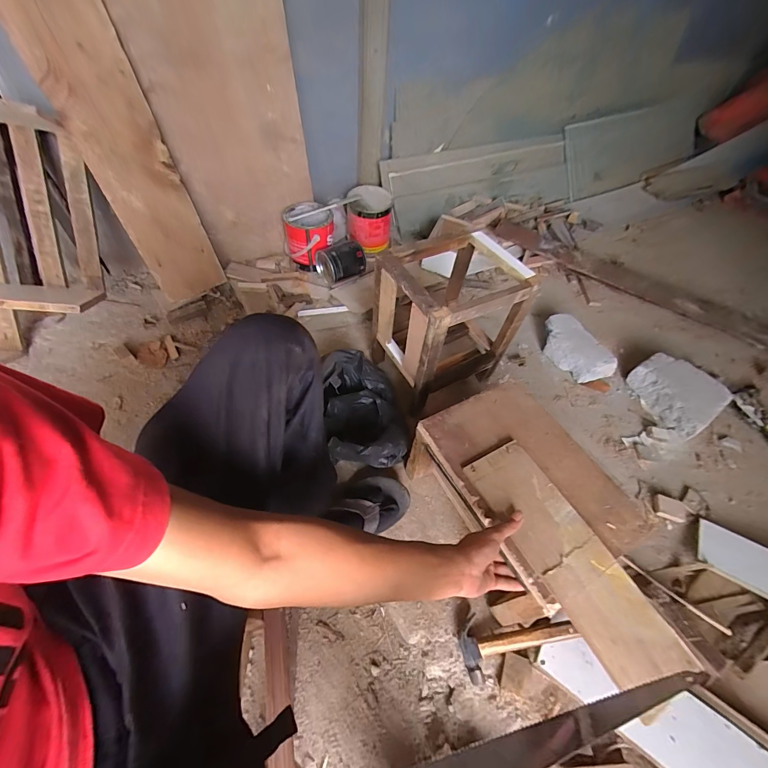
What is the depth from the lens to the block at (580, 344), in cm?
102.0
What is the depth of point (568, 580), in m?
0.50
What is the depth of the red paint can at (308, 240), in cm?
117.8
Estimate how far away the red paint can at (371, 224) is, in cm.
126.2
